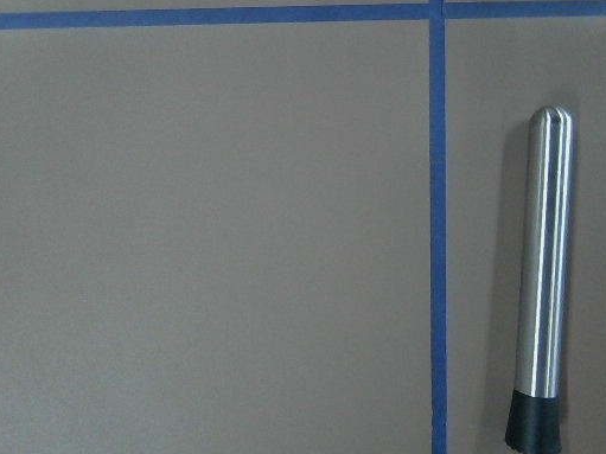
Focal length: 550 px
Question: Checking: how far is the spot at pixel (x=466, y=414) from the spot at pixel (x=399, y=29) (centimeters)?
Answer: 24.6 centimetres

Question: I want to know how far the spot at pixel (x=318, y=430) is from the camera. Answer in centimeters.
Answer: 35.9 centimetres

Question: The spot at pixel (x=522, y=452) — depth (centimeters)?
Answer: 35.0 centimetres

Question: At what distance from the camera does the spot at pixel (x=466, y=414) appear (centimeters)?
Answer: 35.7 centimetres

